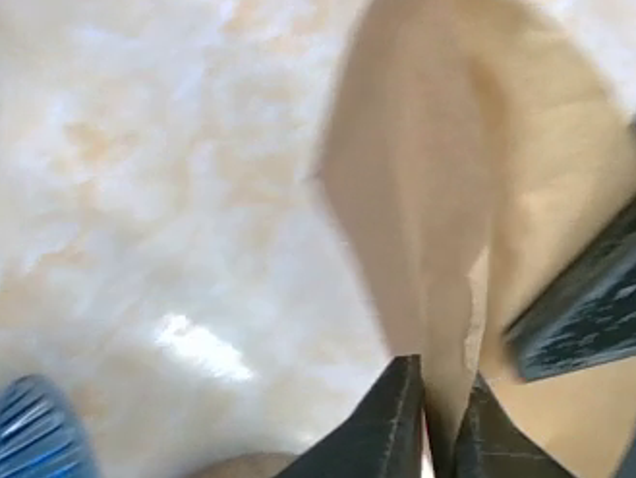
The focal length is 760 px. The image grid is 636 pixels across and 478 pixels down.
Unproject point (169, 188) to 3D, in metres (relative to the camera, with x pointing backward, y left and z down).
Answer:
(-0.351, 0.065, -0.022)

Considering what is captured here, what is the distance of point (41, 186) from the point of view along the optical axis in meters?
0.331

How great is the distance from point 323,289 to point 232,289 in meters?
0.043

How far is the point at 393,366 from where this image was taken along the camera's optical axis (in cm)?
13.8

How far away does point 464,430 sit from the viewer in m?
0.103

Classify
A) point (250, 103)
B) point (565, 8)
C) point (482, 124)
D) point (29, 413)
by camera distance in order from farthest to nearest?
point (565, 8) → point (250, 103) → point (29, 413) → point (482, 124)

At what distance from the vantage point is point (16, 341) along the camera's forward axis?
1.005 ft

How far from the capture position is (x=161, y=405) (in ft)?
1.038

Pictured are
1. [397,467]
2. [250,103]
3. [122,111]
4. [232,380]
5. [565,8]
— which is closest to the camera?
[397,467]

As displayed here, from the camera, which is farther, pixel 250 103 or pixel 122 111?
pixel 250 103

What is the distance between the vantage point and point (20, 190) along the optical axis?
32.8 cm

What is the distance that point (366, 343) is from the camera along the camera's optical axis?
358mm

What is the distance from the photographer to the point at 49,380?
0.305 meters

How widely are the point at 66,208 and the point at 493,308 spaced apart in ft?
0.777

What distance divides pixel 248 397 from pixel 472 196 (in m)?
0.233

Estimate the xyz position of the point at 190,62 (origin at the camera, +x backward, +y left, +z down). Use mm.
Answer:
(-378, 59, -83)

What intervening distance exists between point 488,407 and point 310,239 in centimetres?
25.9

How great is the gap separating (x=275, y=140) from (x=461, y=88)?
0.873 feet

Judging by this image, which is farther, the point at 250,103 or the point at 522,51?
the point at 250,103

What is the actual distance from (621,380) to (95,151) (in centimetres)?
25.5

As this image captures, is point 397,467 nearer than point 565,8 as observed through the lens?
Yes

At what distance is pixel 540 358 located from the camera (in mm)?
143

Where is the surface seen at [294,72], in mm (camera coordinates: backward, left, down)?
(-398, 11, -85)
